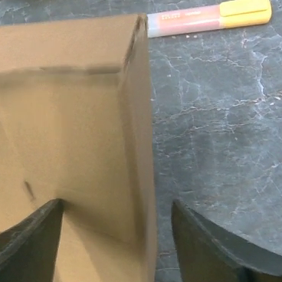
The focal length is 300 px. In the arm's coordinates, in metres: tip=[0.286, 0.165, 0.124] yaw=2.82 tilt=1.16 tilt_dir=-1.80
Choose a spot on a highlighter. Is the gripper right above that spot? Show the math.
Highlighter: at (210, 17)
Going straight down, the gripper lands at: (116, 206)
Error right in the picture ≈ 0.068 m
Error up in the picture ≈ 0.183 m
Picture right, in the arm's axes = (cos(yaw), sin(yaw)) = (cos(2.82), sin(2.82)) = (-0.949, 0.316)
Picture up, in the arm's axes = (-sin(yaw), cos(yaw)) = (-0.316, -0.949)
Move = error right * picture right + error up * picture up = 0.068 * (-0.949, 0.316) + 0.183 * (-0.316, -0.949) = (-0.122, -0.152) m
Target = tip + move = (0.286, 0.165) + (-0.122, -0.152) = (0.164, 0.013) m
Distance to move = sqrt((-0.122)^2 + (-0.152)^2) = 0.195 m
Lined up (within 0.02 m)? 0.195 >= 0.02, so no
